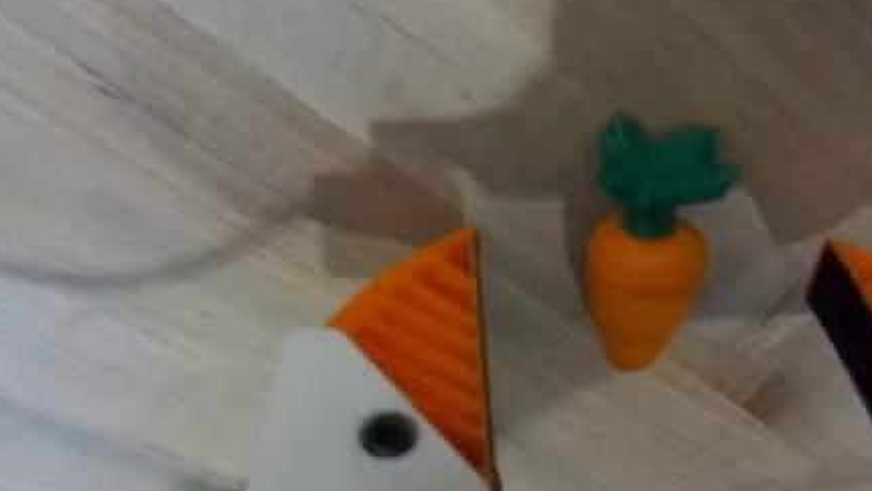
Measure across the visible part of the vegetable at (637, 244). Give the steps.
Actual size ≈ 2.8 cm
Endpoints: (590, 239), (707, 253)
Apparent size = √((707 − 590)² + (253 − 239)²) = 118 px
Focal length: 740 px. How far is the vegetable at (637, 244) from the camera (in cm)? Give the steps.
Distance = focal length × actual size / apparent size = 740 × 2.8 / 118 = 17.6 cm
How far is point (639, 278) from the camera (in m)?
0.177
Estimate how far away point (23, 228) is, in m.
0.186
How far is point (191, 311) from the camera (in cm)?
20.3
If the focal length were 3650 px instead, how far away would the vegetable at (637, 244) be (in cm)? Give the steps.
Distance = focal length × actual size / apparent size = 3650 × 2.8 / 118 = 86.6 cm
